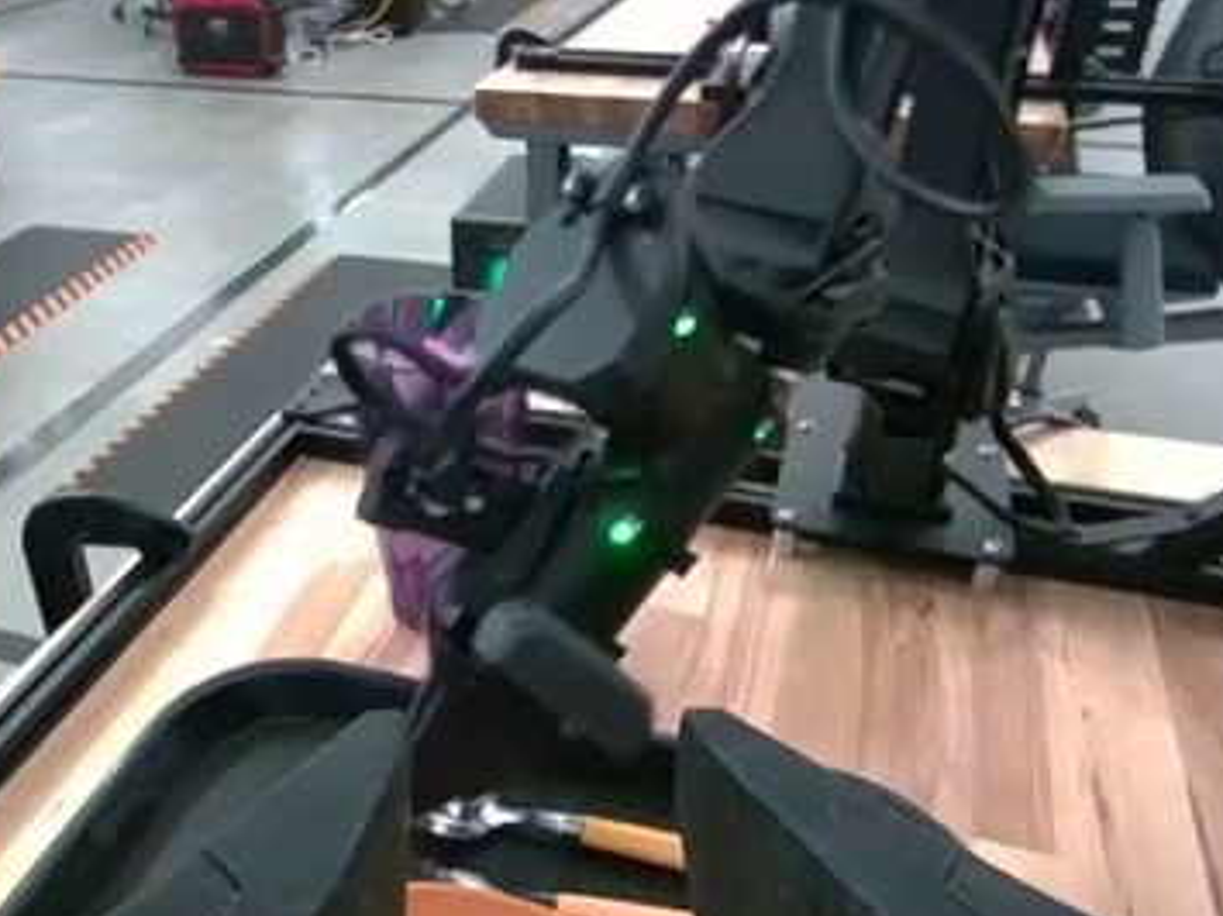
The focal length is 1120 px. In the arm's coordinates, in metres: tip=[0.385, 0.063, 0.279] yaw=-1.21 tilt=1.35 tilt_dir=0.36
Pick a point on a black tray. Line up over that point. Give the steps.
Black tray: pixel (246, 728)
Where the gripper would land: below the image
Error right in the image ≈ -0.117 m
Error up in the image ≈ 0.321 m
Image right, in the arm's axes = (cos(yaw), sin(yaw)) = (cos(-1.21), sin(-1.21)) = (0.353, -0.936)
Image up, in the arm's axes = (-sin(yaw), cos(yaw)) = (0.936, 0.353)
Move = error right · image right + error up · image up = -0.117 · (0.353, -0.936) + 0.321 · (0.936, 0.353) = (0.259, 0.223) m
Goal = tip + move = (0.385, 0.063) + (0.259, 0.223) = (0.644, 0.286) m
Distance to move = √(0.259² + 0.223²) = 0.342 m
Lined up before the move (within 0.02 m)? 0.342 ≥ 0.02, so no
